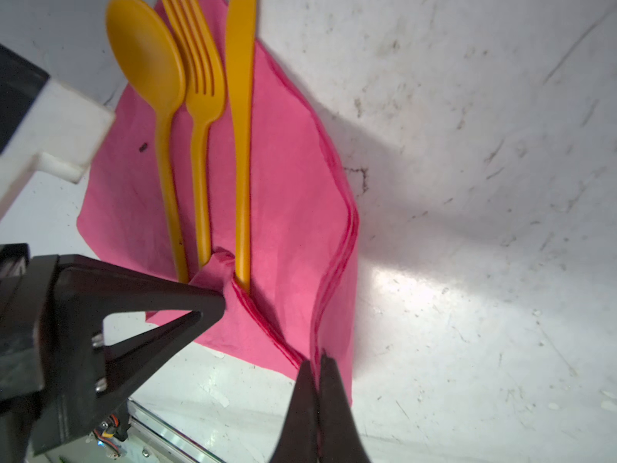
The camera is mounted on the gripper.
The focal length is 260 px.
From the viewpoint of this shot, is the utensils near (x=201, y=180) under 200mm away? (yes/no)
yes

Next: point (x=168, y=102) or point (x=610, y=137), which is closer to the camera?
In the comparison between point (x=168, y=102) and point (x=610, y=137), the closer to the camera is point (x=610, y=137).

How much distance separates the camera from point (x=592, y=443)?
Seen from the camera, point (x=592, y=443) lies at a depth of 113mm.

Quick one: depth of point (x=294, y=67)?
In camera coordinates, point (x=294, y=67) has a depth of 109mm.

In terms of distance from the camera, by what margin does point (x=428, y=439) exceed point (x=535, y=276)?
The difference in camera distance, point (x=428, y=439) minus point (x=535, y=276), is 47mm.

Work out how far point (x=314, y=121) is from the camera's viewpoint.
As far as I can tell, point (x=314, y=121) is 110mm from the camera.

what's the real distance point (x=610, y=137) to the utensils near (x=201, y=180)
Point (x=610, y=137) and the utensils near (x=201, y=180) are 166mm apart.

